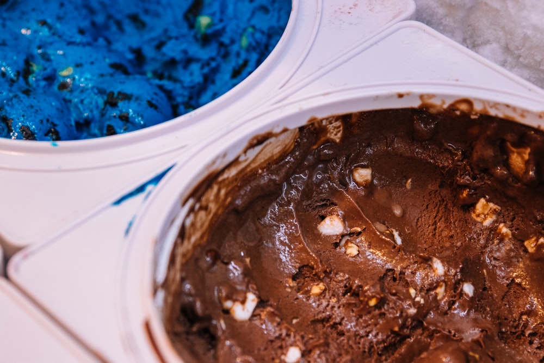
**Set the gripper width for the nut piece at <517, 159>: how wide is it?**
1.0 cm

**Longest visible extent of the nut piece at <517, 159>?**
1.6 cm

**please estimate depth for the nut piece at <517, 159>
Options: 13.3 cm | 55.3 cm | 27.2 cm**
27.2 cm

